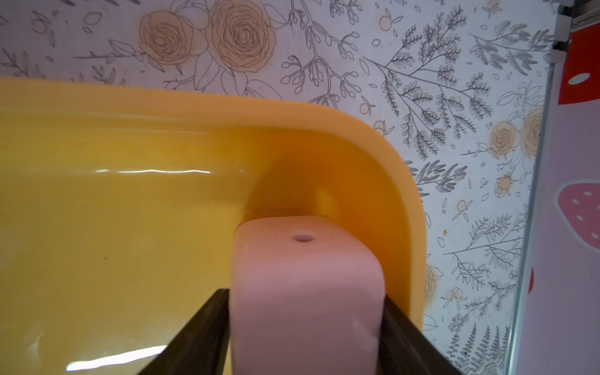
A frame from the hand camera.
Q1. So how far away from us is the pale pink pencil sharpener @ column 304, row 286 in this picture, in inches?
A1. Approx. 2.7 in

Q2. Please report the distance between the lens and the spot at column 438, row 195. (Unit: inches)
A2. Approx. 6.8 in

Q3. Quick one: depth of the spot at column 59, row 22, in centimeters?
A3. Approx. 10.5 cm

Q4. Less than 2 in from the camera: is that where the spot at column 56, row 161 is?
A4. No

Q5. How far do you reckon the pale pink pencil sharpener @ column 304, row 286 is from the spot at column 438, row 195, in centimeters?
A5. Approx. 15.7 cm

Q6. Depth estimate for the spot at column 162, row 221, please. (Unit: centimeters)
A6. Approx. 12.5 cm

